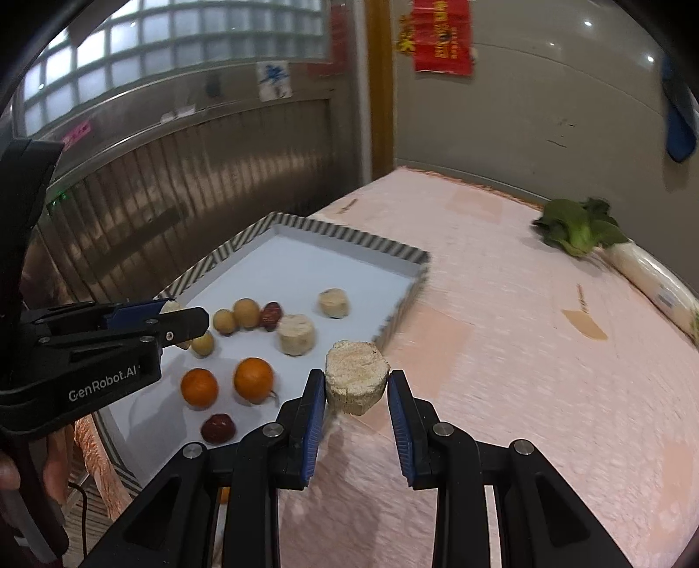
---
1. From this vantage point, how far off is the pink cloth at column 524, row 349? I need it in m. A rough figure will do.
0.22
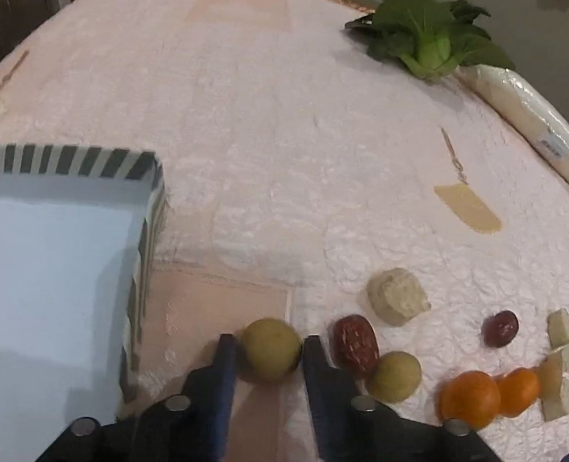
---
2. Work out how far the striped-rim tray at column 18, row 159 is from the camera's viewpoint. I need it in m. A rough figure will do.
0.10
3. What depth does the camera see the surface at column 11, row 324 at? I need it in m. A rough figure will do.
0.10
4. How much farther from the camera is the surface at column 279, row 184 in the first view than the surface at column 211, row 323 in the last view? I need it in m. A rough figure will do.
0.38
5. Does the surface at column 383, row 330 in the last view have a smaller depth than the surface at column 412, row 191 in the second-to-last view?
Yes.
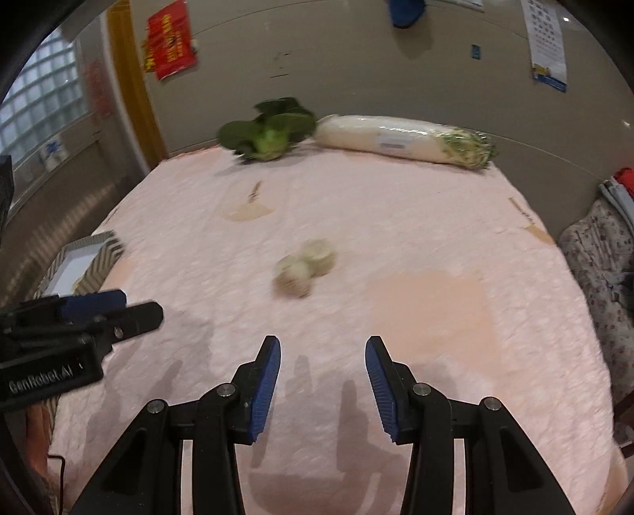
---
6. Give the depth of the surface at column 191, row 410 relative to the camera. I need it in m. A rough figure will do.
0.07
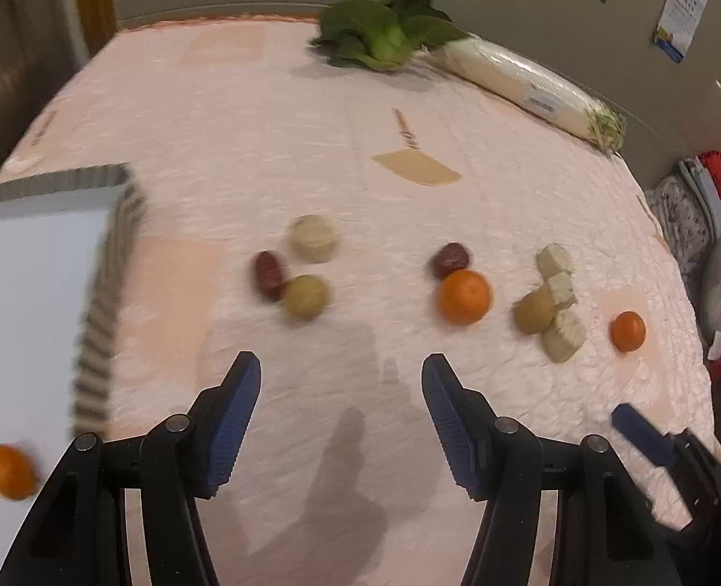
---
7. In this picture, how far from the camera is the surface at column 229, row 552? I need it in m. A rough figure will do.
0.12
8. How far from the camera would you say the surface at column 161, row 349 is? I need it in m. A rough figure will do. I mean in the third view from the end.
0.11
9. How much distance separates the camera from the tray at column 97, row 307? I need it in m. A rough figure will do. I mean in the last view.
0.13
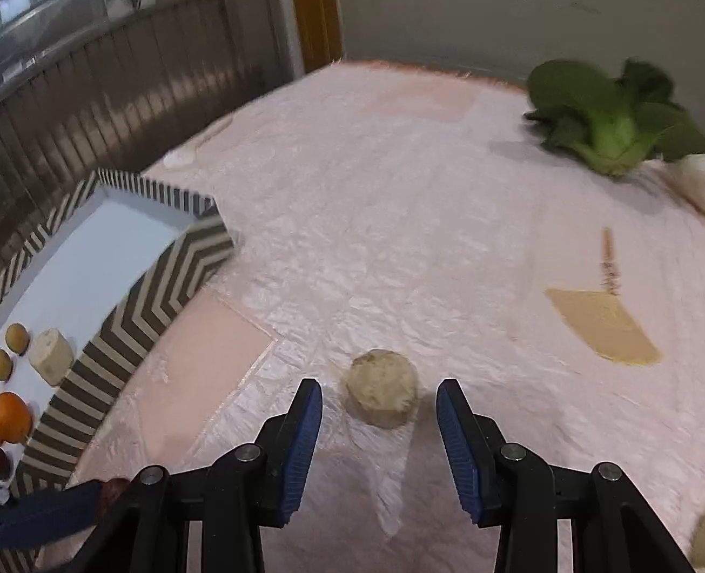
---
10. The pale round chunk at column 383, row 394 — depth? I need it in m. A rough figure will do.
0.11
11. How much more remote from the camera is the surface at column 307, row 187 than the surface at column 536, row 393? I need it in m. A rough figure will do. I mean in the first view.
0.39
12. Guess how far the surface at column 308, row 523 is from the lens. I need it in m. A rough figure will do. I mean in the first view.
0.13
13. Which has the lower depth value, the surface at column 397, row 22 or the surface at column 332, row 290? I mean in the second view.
surface at column 332, row 290
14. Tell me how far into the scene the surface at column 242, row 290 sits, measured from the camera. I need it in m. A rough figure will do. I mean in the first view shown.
0.29
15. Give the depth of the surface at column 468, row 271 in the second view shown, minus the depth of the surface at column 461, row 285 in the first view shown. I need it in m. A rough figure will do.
-0.10
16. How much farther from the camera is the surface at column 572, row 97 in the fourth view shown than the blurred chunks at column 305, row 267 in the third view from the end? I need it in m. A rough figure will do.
0.12
